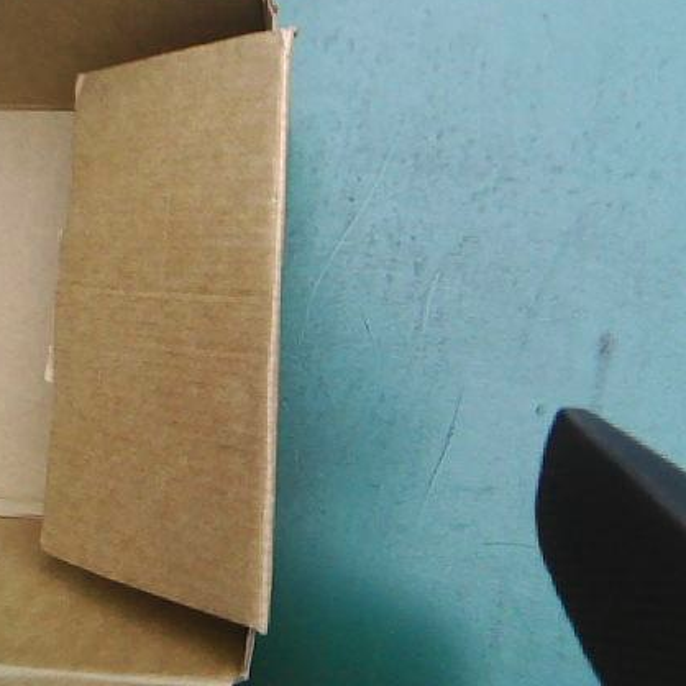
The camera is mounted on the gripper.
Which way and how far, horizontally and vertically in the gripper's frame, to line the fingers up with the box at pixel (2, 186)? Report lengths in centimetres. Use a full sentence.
To line the gripper up with the box at pixel (2, 186) in its own frame, it should move 10.8cm left and 2.6cm down.

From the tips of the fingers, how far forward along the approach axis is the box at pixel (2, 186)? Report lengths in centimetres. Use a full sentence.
Along where the gripper points, the separation between its tips and the box at pixel (2, 186) is 24.5cm.

